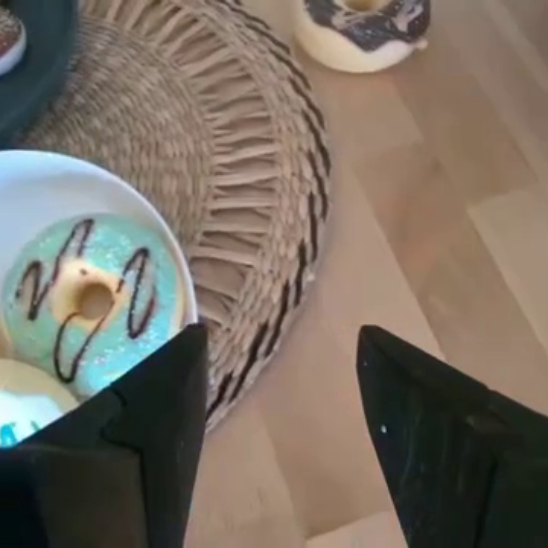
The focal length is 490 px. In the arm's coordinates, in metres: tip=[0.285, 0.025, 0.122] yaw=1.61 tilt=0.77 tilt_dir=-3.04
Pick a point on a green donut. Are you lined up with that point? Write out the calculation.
Green donut: at (78, 302)
Where the gripper would land if it went straight down: (282, 422)
Gap right in the picture ≈ -0.089 m
Gap up in the picture ≈ 0.048 m
Picture right, in the arm's axes = (cos(yaw), sin(yaw)) = (cos(1.61), sin(1.61)) = (-0.039, 0.999)
Picture up, in the arm's axes = (-sin(yaw), cos(yaw)) = (-0.999, -0.039)
Move = gap right * picture right + gap up * picture up = -0.089 * (-0.039, 0.999) + 0.048 * (-0.999, -0.039) = (-0.044, -0.091) m
Goal = tip + move = (0.285, 0.025) + (-0.044, -0.091) = (0.241, -0.066) m
Distance to move = sqrt((-0.044)^2 + (-0.091)^2) = 0.101 m
Lined up (within 0.02 m)? 0.101 >= 0.02, so no
